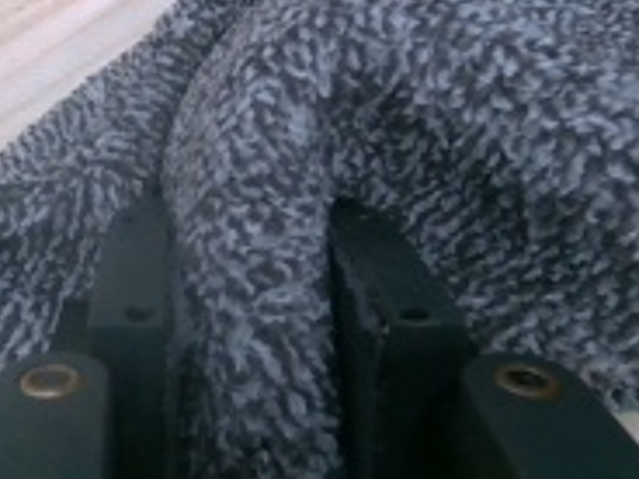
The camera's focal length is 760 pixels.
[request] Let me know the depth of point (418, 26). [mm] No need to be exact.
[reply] 89 mm.
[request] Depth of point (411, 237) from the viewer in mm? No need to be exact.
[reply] 96 mm.
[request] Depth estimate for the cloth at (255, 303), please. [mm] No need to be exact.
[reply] 79 mm.
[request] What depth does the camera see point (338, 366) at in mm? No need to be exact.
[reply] 82 mm.
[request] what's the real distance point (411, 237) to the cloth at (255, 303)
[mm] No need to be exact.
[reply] 25 mm.
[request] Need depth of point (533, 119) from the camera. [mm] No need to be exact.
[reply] 88 mm.
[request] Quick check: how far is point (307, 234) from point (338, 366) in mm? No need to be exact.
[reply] 15 mm.
